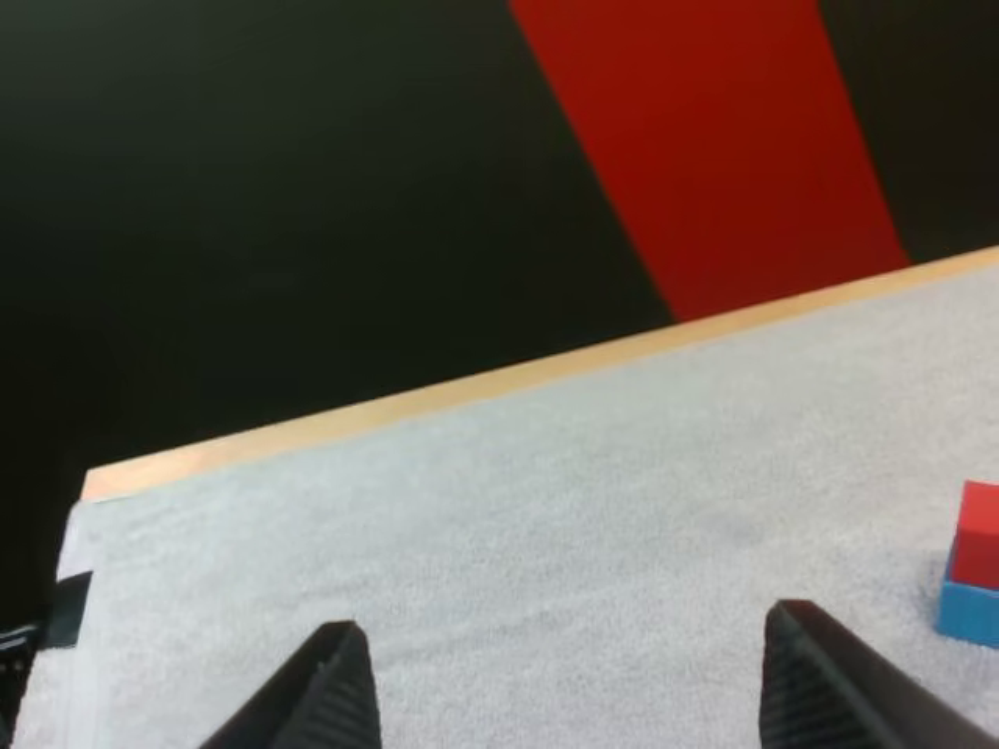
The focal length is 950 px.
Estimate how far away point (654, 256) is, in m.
0.930
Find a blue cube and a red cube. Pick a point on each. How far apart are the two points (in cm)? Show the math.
Blue cube: pixel (970, 609), depth ≈ 49.9 cm
Red cube: pixel (976, 546), depth ≈ 48.4 cm
Difference across the image ≈ 3.5 cm
Depth difference = 49.9 − 48.4 = 1.5 cm
Straight-line distance = √(difference across the image² + depth difference²) = √(3.5² + 1.5²) = 3.8 cm
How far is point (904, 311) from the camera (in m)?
0.798
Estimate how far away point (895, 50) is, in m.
0.825
